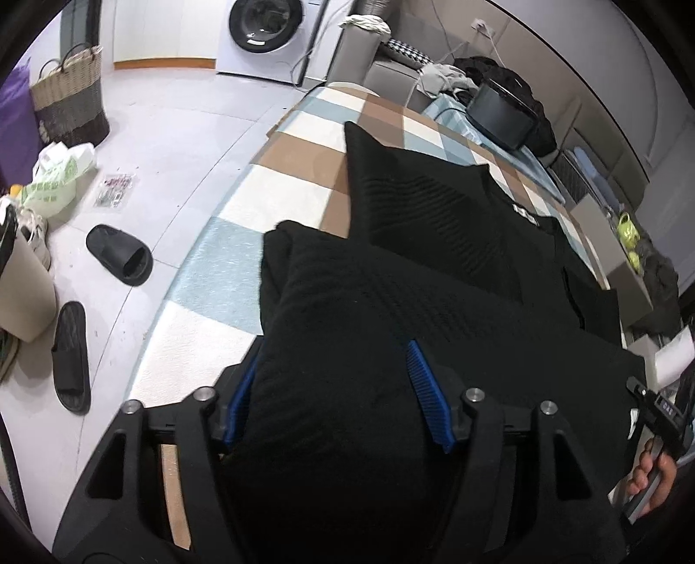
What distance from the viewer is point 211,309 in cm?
13.7

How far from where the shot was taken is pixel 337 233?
0.196 meters

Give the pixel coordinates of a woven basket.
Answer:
[70,96]

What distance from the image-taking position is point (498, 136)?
2.829ft

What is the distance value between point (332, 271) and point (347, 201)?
0.341 ft

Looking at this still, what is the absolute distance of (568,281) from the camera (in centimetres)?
26.2

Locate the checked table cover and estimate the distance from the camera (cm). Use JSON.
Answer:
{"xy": [304, 143], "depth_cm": 25.0}

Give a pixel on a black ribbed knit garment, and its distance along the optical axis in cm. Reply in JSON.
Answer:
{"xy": [435, 217], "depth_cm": 21.7}

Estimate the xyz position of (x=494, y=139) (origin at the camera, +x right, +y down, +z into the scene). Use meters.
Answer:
(0.649, -0.569, 0.881)

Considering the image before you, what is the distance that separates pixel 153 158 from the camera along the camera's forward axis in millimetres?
821

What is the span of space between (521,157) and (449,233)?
3.968 feet

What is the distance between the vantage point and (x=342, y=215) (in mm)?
208

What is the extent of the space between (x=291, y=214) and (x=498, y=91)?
1.121 m

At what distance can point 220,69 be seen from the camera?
1352 mm

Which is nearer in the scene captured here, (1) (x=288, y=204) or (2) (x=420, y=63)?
(1) (x=288, y=204)

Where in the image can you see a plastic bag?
(57, 178)

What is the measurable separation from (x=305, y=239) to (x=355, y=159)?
128 mm

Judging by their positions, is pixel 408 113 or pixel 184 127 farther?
pixel 184 127

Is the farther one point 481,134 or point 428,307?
point 481,134

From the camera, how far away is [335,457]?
76mm

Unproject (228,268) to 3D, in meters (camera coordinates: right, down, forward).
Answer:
(-0.067, -0.004, 0.154)
